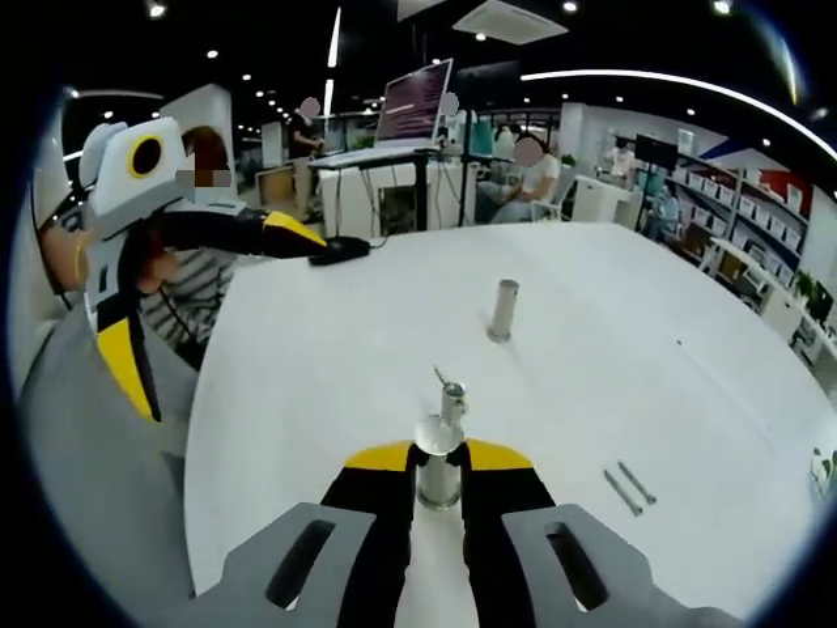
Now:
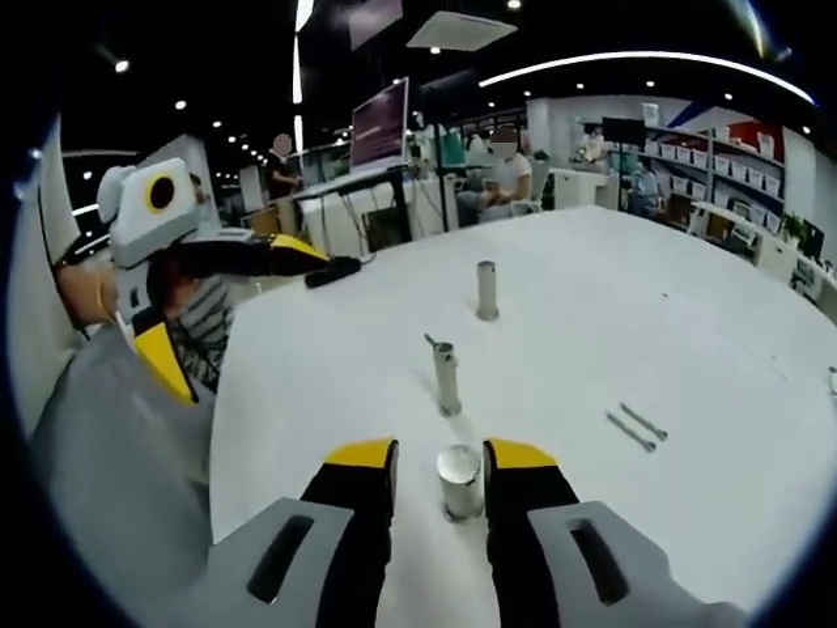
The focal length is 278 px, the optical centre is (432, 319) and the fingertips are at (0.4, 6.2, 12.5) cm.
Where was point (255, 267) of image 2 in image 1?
[245, 245]
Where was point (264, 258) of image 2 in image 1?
[256, 236]
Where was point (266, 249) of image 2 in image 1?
[257, 226]
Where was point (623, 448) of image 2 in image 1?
[613, 506]
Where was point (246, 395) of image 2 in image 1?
[233, 379]
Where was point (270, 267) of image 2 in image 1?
[260, 247]
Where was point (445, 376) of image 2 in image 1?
[451, 417]
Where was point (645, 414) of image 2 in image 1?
[639, 475]
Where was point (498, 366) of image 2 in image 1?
[504, 400]
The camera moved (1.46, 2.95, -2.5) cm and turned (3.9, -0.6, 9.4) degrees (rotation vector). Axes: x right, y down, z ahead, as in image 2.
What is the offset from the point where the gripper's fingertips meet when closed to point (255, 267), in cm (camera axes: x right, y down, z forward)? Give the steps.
In image 1: (245, 245)
Lens distortion: too large to triangulate
Depth ~ 17.5 cm
Right of the camera ~ -13.2 cm
Down from the camera ~ -3.9 cm
From the fingertips = (right, down, depth) - fingertips = (-13.2, -3.9, 17.5) - (0.4, 6.2, 12.5) = (-13.6, -10.1, 5.0) cm
Is that point where the fingertips would close? no
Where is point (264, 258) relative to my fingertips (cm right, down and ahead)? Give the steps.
In image 1: (256, 236)
Lens distortion: too large to triangulate
Depth ~ 17.5 cm
Right of the camera ~ -12.4 cm
Down from the camera ~ -4.5 cm
From the fingertips = (right, down, depth) - fingertips = (-12.4, -4.5, 17.5) - (0.4, 6.2, 12.5) = (-12.8, -10.7, 5.0) cm
Is that point where the fingertips would close? no
